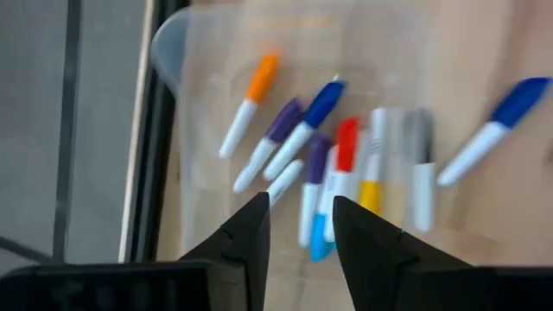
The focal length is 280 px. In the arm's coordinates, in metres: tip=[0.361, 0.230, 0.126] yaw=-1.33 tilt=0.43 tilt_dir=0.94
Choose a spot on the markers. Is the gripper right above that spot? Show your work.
Markers: pixel (333, 168)
Where the gripper would land: (331, 182)
Gap right in the picture ≈ 0.001 m
Gap up in the picture ≈ 0.009 m
Picture right, in the arm's axes = (cos(yaw), sin(yaw)) = (cos(-1.33), sin(-1.33)) = (0.238, -0.971)
Picture up, in the arm's axes = (-sin(yaw), cos(yaw)) = (0.971, 0.238)
Move = gap right × picture right + gap up × picture up = 0.001 × (0.238, -0.971) + 0.009 × (0.971, 0.238) = (0.009, 0.001) m
New position = tip + move = (0.361, 0.230) + (0.009, 0.001) = (0.370, 0.231) m
Distance to move = √(0.009² + 0.001²) = 0.009 m
Lined up (within 0.02 m)? 0.009 < 0.02, so yes
